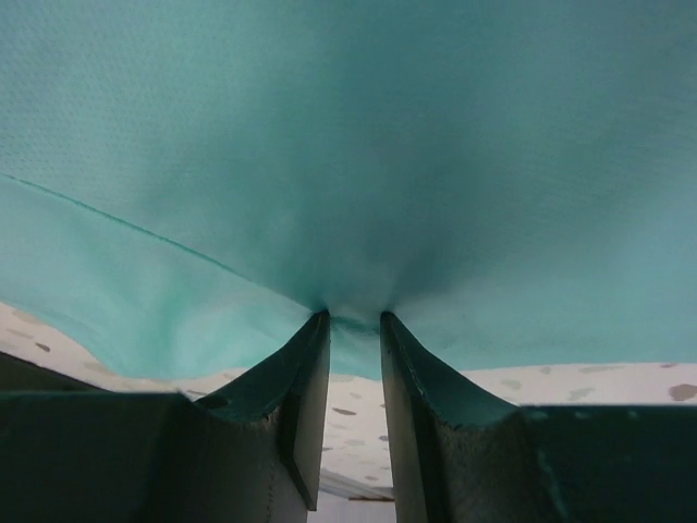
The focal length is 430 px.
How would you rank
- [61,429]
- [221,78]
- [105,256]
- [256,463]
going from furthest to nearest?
[105,256] → [221,78] → [256,463] → [61,429]

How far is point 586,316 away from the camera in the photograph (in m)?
0.139

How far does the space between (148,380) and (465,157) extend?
218mm

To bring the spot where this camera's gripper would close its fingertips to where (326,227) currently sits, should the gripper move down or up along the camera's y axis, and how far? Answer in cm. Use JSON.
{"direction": "up", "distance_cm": 2.9}

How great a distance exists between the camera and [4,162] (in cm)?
10.6

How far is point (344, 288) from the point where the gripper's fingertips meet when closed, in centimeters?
1.7

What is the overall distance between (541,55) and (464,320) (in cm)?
9.2

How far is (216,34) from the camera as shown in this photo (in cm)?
7.4

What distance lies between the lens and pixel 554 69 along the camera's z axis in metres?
0.075

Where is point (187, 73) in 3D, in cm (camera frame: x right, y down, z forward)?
(-3.2, -3.7, 8.1)

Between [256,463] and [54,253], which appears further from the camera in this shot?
[54,253]

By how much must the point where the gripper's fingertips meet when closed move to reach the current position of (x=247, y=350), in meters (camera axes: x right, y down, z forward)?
(-0.046, 0.018, 0.036)

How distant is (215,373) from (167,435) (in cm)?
19.1

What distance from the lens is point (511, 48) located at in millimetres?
73

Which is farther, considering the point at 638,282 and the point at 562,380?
the point at 562,380

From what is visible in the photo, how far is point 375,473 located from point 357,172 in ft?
1.253

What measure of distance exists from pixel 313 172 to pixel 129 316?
115 mm

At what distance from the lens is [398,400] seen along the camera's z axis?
3.80 inches

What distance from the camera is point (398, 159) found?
3.71 inches

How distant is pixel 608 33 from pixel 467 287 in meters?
0.075

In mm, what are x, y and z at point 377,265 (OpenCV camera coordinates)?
(6, -1, 126)

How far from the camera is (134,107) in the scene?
89 millimetres

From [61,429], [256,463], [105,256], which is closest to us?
[61,429]

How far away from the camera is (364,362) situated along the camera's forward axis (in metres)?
0.185

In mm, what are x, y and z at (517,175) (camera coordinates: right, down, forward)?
(35, -20, 94)

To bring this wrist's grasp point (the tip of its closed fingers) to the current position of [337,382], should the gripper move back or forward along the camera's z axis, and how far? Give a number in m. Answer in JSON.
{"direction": "forward", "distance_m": 0.061}

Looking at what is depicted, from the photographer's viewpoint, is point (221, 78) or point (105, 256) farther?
point (105, 256)
